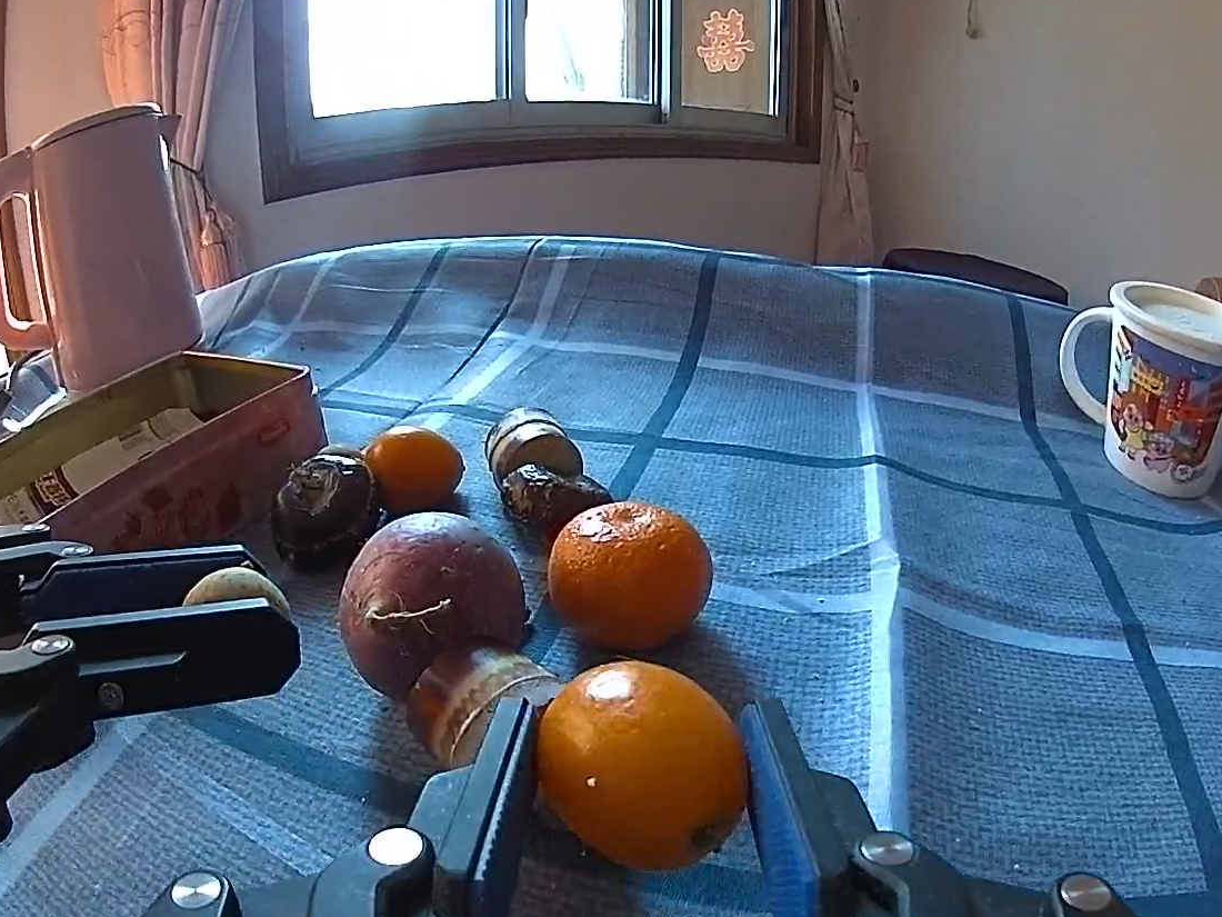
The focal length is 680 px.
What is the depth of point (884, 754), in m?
0.16
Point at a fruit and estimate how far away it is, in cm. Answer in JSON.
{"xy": [641, 770], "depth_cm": 10.2}
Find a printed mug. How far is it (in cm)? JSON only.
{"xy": [1184, 354], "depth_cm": 24.3}
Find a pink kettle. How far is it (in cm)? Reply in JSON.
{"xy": [111, 283], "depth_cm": 38.4}
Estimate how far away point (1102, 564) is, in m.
0.24
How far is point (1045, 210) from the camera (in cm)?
183.7
